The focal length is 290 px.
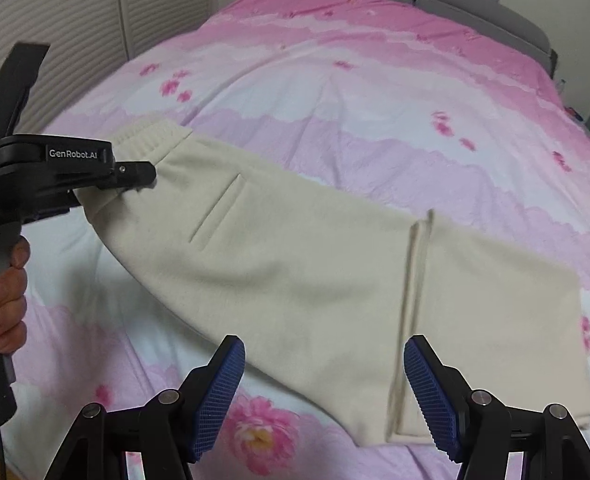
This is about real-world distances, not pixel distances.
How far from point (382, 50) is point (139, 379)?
89.6 centimetres

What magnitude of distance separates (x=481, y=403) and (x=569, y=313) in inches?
15.27

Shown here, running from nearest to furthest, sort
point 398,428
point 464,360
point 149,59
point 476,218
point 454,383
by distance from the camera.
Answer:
1. point 454,383
2. point 398,428
3. point 464,360
4. point 476,218
5. point 149,59

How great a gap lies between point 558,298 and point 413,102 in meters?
0.423

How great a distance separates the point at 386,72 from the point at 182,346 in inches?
26.09

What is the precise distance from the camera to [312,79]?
1.601 feet

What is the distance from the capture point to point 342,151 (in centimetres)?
39.5

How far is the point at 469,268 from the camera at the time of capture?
287 millimetres

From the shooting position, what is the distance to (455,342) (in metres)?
0.251

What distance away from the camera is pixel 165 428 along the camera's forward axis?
0.063 metres

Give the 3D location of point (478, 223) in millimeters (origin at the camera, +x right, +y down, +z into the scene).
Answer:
(252, -28, 341)

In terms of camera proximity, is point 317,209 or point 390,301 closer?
point 390,301

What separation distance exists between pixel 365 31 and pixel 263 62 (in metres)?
0.495

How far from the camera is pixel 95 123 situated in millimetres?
470

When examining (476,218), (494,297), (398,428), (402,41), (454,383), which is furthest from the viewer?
(402,41)

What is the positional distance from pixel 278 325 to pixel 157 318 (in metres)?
0.133

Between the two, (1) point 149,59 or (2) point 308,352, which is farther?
(1) point 149,59

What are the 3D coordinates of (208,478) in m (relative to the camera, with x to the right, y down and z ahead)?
(-0.085, 0.209, 0.185)

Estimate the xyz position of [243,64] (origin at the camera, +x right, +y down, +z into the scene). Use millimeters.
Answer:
(-124, -395, 559)

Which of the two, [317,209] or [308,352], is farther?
[317,209]

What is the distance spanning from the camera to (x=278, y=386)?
244mm

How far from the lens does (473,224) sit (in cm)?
34.0

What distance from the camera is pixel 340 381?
24.4 cm
